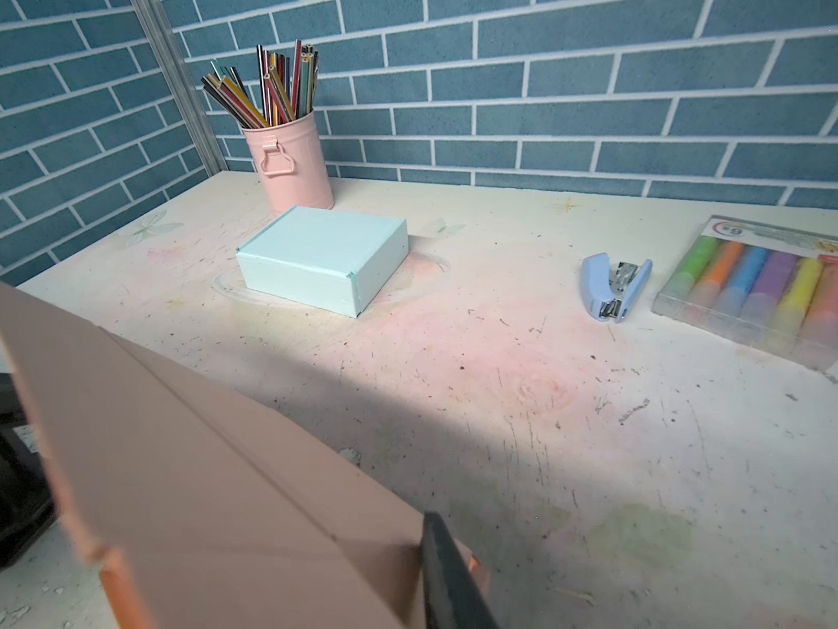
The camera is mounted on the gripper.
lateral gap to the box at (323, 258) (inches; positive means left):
2.1
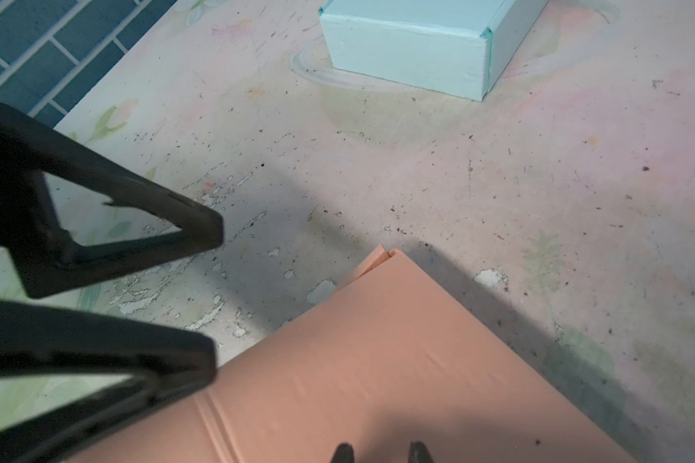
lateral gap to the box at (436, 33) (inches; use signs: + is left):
-1.7
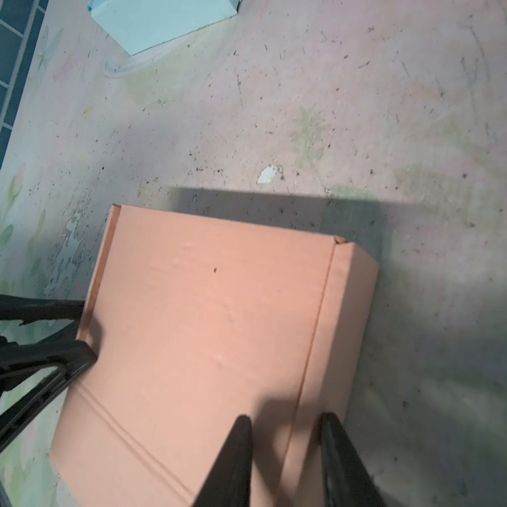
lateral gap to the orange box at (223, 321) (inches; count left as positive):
0.9
